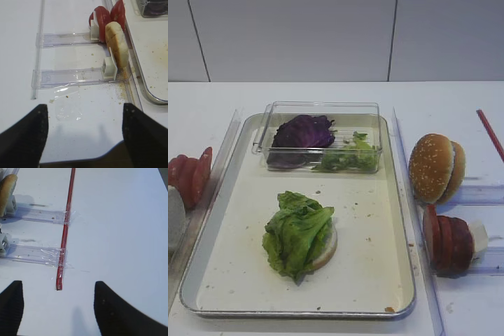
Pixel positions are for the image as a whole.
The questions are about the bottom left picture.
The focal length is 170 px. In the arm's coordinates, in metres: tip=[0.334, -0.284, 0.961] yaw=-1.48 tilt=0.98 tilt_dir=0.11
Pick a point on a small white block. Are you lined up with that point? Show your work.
Small white block: at (0, 243)
Where the gripper would land if it went straight down: (61, 332)
Error right in the picture ~ -0.104 m
Error up in the picture ~ 0.133 m
Picture right, in the arm's axes = (cos(yaw), sin(yaw)) = (cos(-1.48), sin(-1.48)) = (0.091, -0.996)
Picture up, in the arm's axes = (-sin(yaw), cos(yaw)) = (0.996, 0.091)
Move = error right * picture right + error up * picture up = -0.104 * (0.091, -0.996) + 0.133 * (0.996, 0.091) = (0.123, 0.116) m
New position = tip + move = (0.334, -0.284) + (0.123, 0.116) = (0.457, -0.168) m
Distance to move = sqrt(0.123**2 + 0.116**2) = 0.169 m
Lined up (within 0.02 m)? 0.169 >= 0.02, so no
